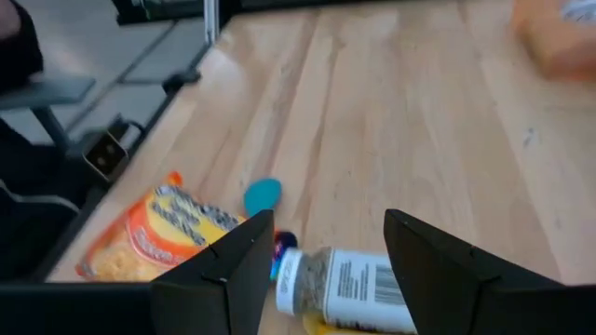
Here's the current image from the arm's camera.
(1) Robot, how far forward along the gripper's axis is the white label at (346,283) from your fingertips in millimetres?
Solution: 55 mm ahead.
(2) Determine whether the gripper is lined up with the blue spoon at (263,194) to a tolerance of 34 mm. (yes/no)
Solution: no
(3) what in-plane offset gets the end effector aligned with the white label at (346,283) in the wrist cam view
Use millimetres.
Solution: Shift it 19 mm right and 78 mm down.
(4) What's the depth of the blue spoon at (263,194) in this frame in millimetres?
Solution: Approximately 288 mm.
